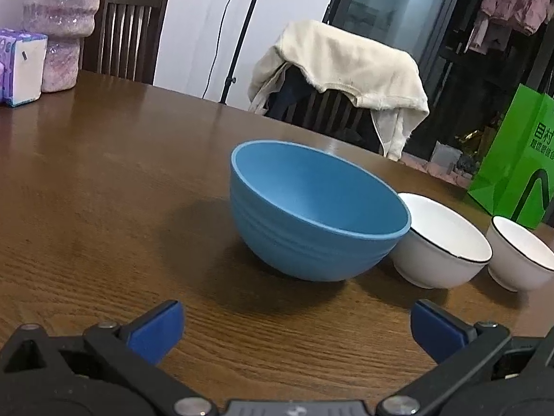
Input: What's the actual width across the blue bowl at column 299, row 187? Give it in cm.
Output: About 12.0 centimeters across.
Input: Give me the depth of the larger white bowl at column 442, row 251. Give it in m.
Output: Approximately 0.281 meters.
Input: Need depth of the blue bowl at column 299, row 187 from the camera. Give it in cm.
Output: Estimated at 34.6 centimeters.
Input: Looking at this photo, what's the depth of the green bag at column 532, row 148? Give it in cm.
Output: Somewhere near 59.1 centimeters.
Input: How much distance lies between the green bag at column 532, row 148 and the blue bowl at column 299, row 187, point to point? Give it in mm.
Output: About 536 millimeters, straight-line.
